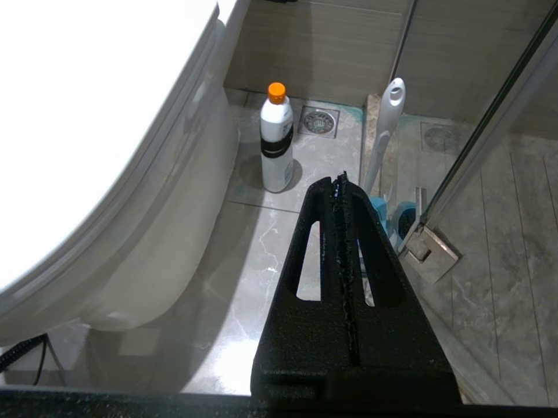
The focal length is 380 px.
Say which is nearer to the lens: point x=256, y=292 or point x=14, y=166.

point x=14, y=166

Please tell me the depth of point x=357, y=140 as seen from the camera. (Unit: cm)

90.1 centimeters

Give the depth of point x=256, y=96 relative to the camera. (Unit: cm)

96.1 centimeters

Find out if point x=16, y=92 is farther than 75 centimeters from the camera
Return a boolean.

false

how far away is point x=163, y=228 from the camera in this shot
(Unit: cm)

58.1 centimeters

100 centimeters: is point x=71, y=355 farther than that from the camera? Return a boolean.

false

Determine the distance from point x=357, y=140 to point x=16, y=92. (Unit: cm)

68.5 centimeters

